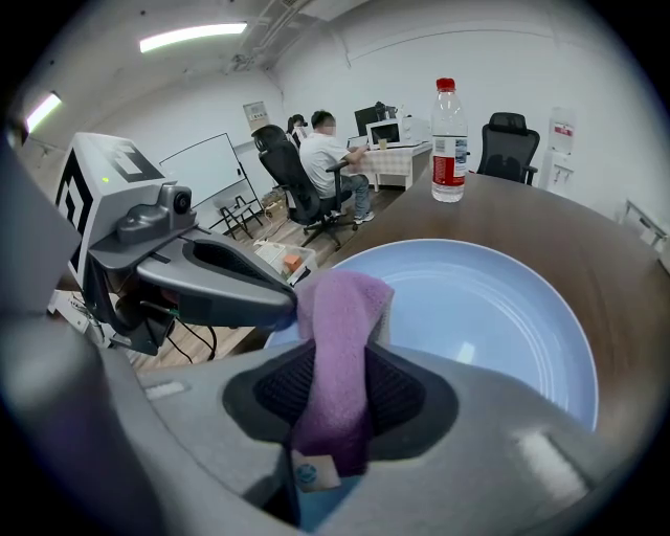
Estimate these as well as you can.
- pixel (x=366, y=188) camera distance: 5.5ft
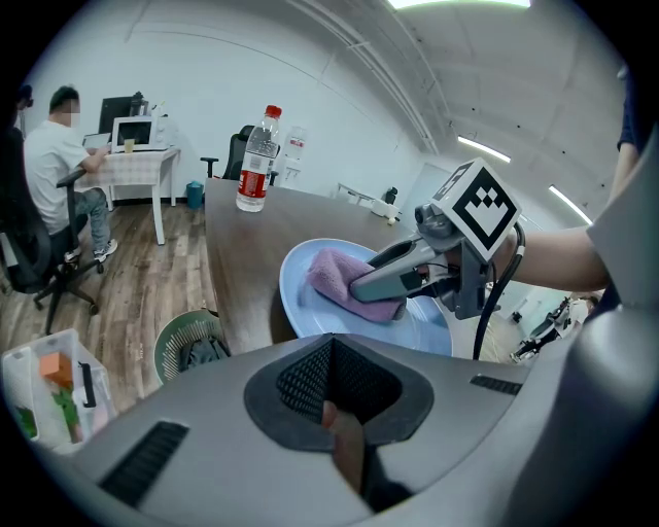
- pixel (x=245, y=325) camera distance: 0.4ft
